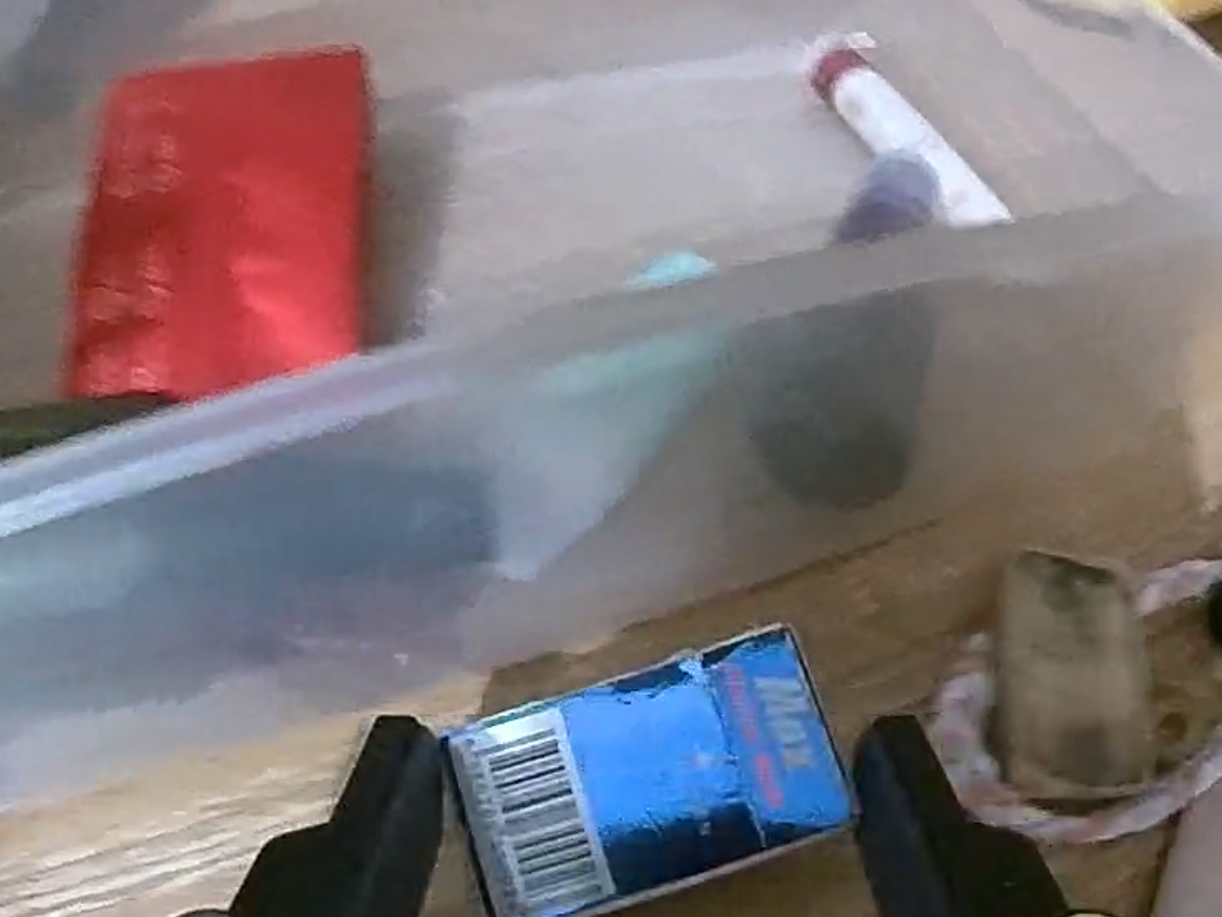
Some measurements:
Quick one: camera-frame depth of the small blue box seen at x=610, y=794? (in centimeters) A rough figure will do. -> 12 centimeters
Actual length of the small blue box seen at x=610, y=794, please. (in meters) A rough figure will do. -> 0.05 meters
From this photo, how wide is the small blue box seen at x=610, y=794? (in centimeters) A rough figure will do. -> 3 centimeters
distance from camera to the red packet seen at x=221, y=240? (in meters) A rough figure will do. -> 0.17 meters
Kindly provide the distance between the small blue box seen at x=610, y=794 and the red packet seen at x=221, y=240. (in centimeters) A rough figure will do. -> 12 centimeters
